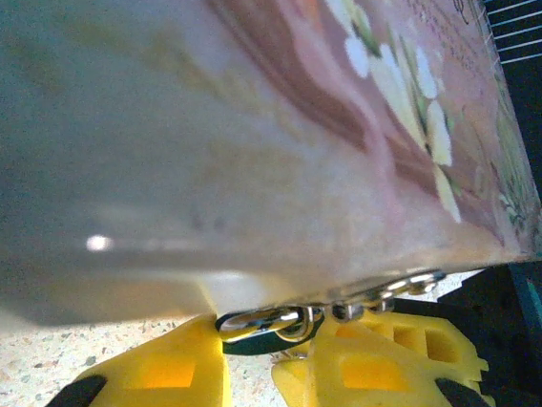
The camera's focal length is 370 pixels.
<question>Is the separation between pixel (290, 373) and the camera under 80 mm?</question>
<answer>No</answer>
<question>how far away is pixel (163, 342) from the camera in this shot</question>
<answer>74 mm</answer>
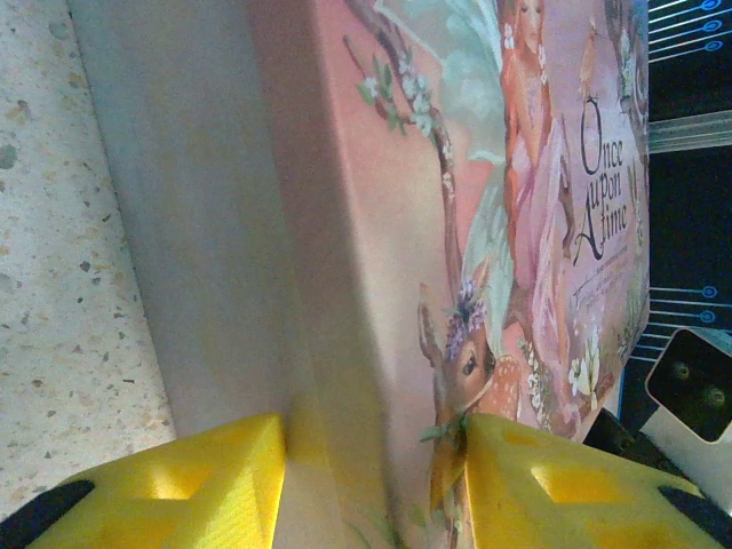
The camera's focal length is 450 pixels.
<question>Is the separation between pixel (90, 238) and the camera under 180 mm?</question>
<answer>Yes</answer>
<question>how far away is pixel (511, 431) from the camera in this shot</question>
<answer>80 mm</answer>
